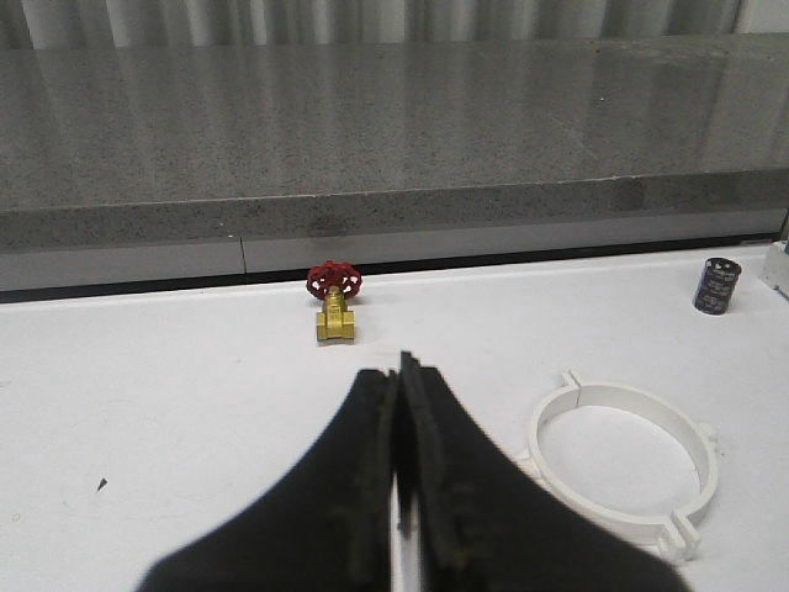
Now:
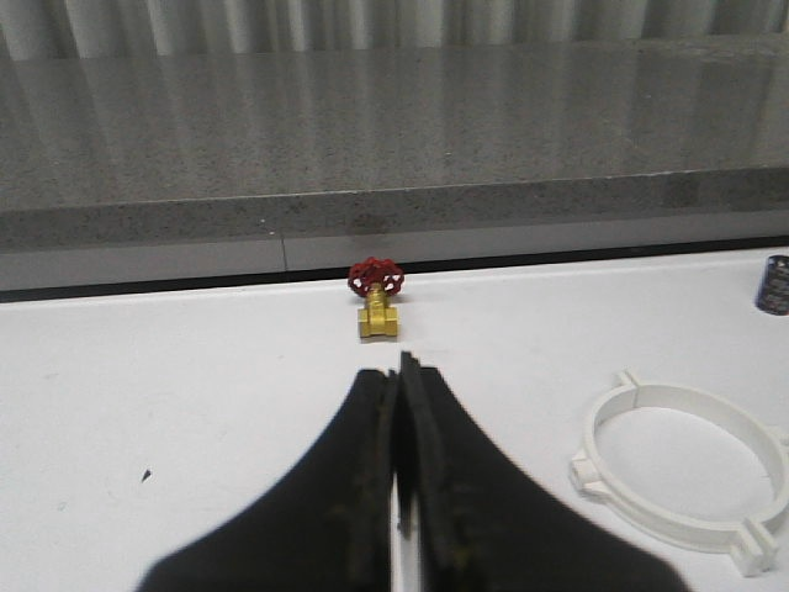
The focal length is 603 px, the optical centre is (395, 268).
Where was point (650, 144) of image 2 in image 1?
[600, 149]
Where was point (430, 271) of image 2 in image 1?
[386, 273]
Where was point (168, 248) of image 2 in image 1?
[125, 251]
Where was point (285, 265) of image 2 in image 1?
[244, 268]
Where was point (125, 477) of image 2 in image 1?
[80, 487]
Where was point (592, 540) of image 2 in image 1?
on the gripper
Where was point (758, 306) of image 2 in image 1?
[696, 306]
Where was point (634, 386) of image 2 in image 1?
[577, 386]
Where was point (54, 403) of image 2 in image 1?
[10, 410]
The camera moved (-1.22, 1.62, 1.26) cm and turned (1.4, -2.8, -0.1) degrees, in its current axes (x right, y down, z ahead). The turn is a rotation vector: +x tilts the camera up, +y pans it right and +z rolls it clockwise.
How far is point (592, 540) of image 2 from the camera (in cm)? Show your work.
Same point in image 1: it moves with the camera, so can't triangulate
Depth by eye ≈ 6.5 cm
